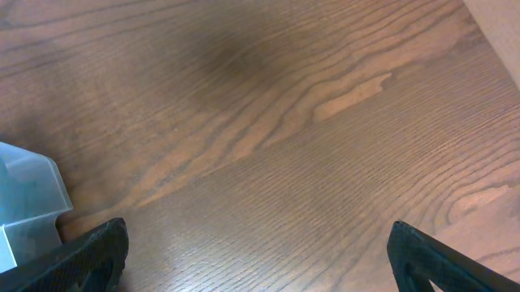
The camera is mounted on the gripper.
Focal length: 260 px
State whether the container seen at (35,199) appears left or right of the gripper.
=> left
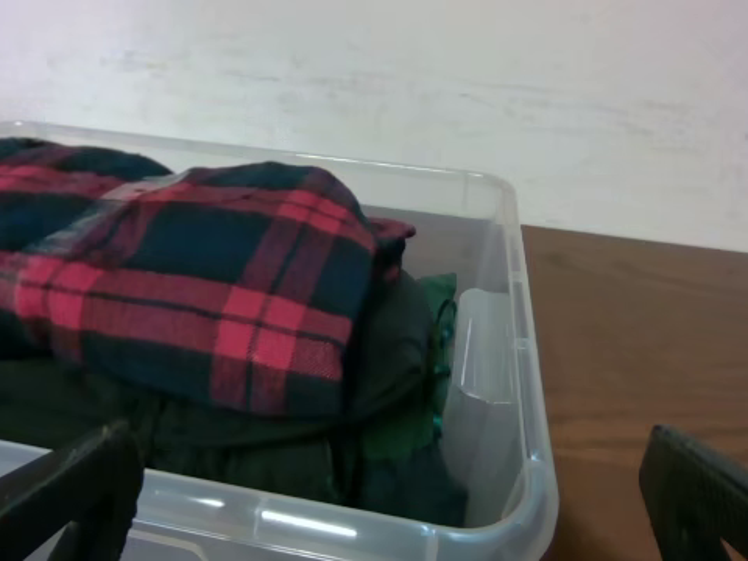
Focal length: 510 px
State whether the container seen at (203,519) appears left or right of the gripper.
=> left
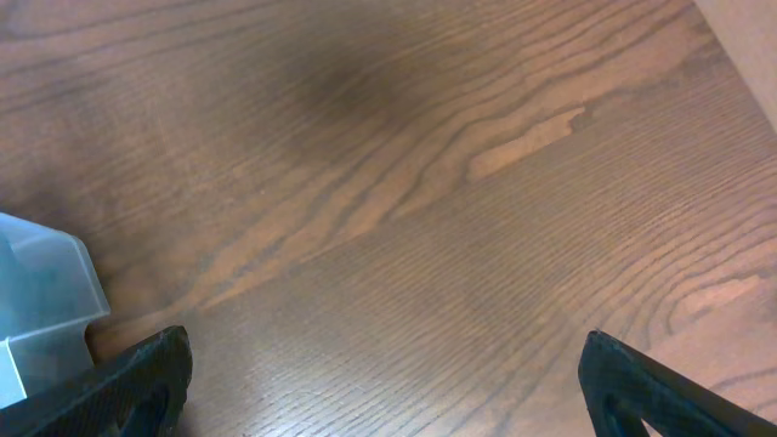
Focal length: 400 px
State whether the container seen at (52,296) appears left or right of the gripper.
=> left
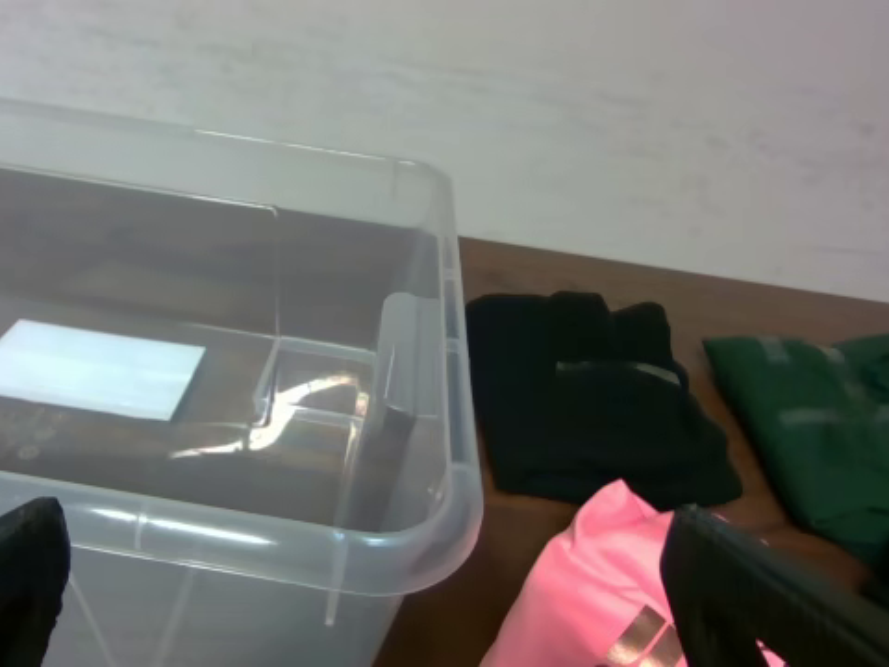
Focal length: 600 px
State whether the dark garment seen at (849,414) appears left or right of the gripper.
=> right
